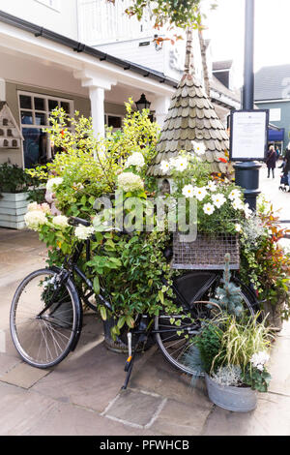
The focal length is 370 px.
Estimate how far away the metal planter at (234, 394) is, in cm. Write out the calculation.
Endpoints: (206, 386), (257, 402)
Physical span ~ 32.5 cm
Span in pixels = sqrt((257 - 206)**2 + (402 - 386)**2) = 53 px
Distance from the camera = focal length * physical span / span in pixels = 370 * 32.5 / 53 = 226.9 cm
